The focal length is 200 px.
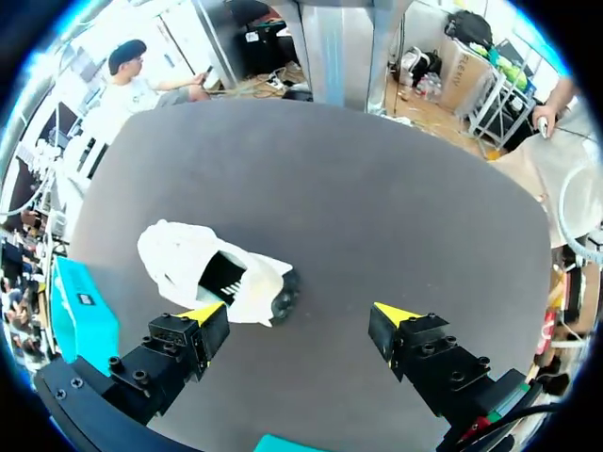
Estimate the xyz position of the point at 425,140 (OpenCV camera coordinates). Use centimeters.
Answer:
(25.3, -18.1, 31.4)

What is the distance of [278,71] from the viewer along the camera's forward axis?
1546 mm

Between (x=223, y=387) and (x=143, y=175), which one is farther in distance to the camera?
(x=143, y=175)

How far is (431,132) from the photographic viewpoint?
1179mm

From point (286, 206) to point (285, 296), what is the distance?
15.1 cm

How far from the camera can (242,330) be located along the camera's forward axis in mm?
266

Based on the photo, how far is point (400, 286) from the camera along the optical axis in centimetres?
25.3

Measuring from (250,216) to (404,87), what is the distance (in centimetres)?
199.3

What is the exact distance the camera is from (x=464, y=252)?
24.7cm

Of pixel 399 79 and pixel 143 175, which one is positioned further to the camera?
pixel 399 79

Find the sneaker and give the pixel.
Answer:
(203, 273)

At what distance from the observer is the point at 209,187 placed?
34.7cm

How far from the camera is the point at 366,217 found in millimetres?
289

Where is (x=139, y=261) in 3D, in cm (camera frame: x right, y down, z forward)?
(-34.9, 6.7, 32.9)

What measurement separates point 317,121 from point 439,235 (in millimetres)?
308

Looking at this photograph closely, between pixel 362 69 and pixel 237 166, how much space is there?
1.808 feet

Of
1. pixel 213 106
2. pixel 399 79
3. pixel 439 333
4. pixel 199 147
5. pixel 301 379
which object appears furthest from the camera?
pixel 399 79

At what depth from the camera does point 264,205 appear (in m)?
0.32
